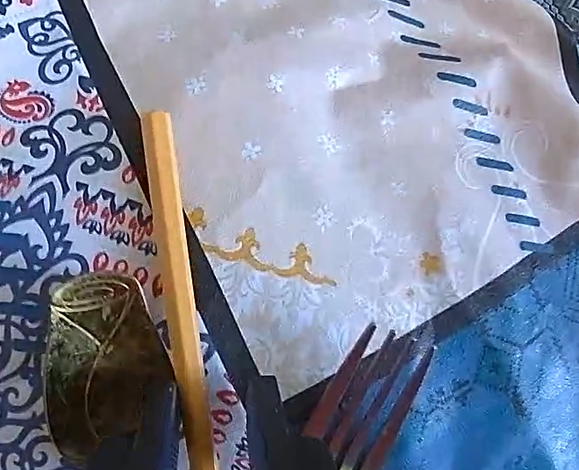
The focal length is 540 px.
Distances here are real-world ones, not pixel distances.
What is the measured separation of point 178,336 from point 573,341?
0.420ft

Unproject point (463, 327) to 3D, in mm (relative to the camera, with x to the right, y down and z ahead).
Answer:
(51, 26, 150)

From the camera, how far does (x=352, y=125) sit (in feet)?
0.515

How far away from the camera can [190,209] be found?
0.136 meters

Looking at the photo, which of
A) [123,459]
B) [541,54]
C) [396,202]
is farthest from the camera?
[541,54]

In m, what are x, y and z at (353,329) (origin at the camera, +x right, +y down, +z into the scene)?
(0.017, 0.025, 0.141)

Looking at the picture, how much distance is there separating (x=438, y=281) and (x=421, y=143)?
0.042 meters

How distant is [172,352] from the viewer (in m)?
0.119

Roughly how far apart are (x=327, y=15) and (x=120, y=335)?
0.392 ft

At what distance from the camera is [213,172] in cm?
14.1

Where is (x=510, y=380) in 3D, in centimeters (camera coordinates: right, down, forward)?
(6.8, 4.2, 15.0)

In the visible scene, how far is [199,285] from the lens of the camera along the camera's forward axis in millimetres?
132

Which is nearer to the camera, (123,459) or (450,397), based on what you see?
(123,459)

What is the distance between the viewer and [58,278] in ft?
0.405

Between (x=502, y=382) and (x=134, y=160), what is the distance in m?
0.123

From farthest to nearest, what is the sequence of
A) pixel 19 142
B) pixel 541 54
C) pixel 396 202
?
pixel 541 54 → pixel 396 202 → pixel 19 142

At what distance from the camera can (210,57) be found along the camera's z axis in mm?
151

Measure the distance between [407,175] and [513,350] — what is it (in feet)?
0.203

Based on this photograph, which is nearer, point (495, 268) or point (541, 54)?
point (495, 268)

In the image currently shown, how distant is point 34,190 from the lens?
0.128 metres

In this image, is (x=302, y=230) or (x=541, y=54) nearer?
(x=302, y=230)

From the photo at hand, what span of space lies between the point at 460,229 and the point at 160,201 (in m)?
0.089

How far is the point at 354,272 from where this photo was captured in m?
0.145
